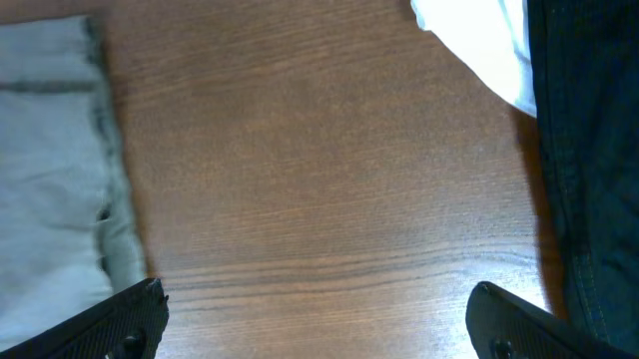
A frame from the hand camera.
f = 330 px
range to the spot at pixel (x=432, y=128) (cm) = 24.1
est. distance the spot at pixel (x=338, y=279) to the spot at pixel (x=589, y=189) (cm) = 18.7
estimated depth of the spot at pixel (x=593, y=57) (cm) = 21.1
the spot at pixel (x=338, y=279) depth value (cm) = 25.7
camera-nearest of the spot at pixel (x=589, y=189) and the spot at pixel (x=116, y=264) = spot at pixel (x=589, y=189)
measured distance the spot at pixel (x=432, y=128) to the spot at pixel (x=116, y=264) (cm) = 28.4
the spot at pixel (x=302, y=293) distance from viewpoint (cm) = 26.1
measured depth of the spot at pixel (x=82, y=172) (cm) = 27.3
